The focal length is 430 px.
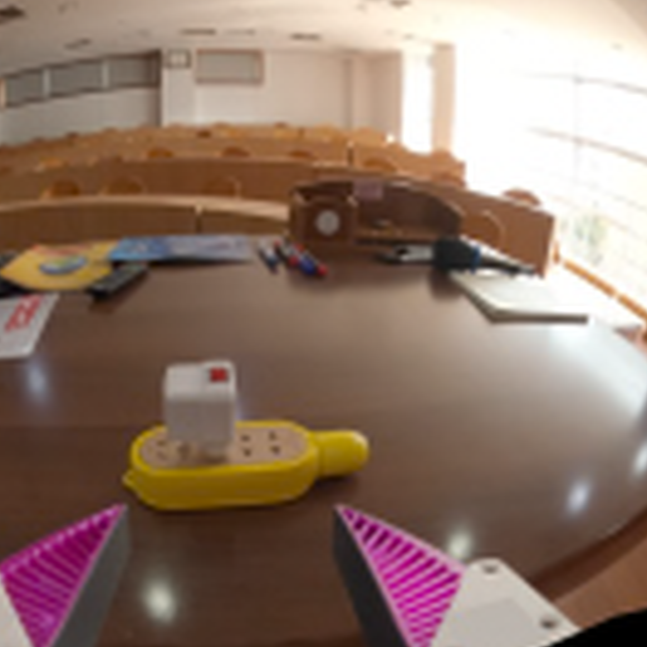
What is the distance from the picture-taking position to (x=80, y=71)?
5608 millimetres

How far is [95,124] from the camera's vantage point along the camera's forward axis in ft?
20.089

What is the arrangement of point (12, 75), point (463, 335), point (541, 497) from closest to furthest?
1. point (541, 497)
2. point (463, 335)
3. point (12, 75)

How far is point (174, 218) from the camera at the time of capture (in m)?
2.145

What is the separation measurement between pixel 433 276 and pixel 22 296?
0.750 meters

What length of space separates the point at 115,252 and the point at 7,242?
2230mm

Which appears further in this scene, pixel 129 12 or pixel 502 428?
pixel 129 12

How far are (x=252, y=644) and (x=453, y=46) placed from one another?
21.054ft

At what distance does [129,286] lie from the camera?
65.6 cm

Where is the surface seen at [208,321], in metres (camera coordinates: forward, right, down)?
(0.563, -0.154, -0.004)

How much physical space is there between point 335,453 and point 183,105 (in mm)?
7418

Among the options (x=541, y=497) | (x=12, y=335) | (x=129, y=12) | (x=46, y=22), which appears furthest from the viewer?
(x=129, y=12)

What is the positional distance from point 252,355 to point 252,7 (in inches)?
182.57

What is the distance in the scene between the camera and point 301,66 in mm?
6496

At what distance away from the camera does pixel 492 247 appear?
2299mm

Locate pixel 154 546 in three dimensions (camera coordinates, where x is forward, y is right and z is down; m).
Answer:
(0.246, -0.109, 0.152)

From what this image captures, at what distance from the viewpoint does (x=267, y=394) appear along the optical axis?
426mm

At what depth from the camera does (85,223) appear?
7.281 ft

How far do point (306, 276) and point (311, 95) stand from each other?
7.156m

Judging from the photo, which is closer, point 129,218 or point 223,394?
point 223,394

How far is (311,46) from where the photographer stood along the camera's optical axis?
6.066 meters

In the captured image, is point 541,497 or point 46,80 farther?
point 46,80

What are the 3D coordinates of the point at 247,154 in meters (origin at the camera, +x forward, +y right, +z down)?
(3.979, -0.688, -1.685)
